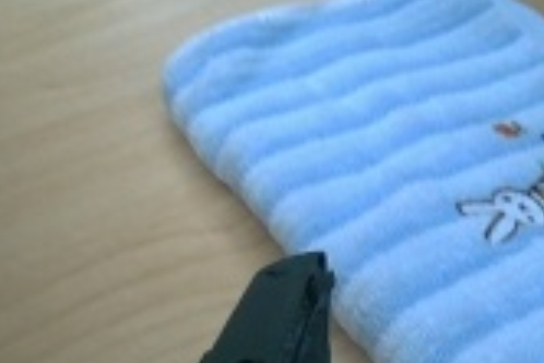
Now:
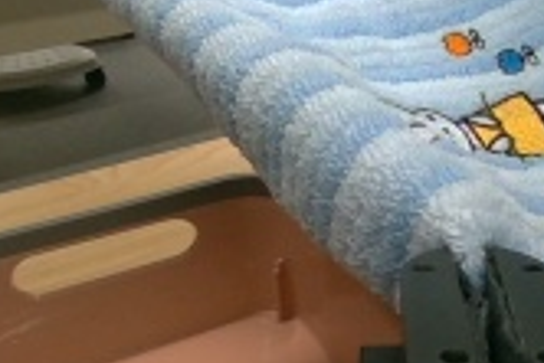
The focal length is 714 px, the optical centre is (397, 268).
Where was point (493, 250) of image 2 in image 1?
moved
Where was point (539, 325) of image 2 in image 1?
on the gripper
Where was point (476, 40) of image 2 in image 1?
moved
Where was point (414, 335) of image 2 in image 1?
on the gripper
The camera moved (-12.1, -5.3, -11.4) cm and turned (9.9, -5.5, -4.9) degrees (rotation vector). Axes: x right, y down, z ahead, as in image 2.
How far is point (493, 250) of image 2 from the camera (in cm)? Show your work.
In image 1: it moved, so can't triangulate
Depth by eye ≈ 11.9 cm
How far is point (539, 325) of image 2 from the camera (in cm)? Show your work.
In image 1: it moves with the camera, so can't triangulate
Depth by eye ≈ 8.8 cm
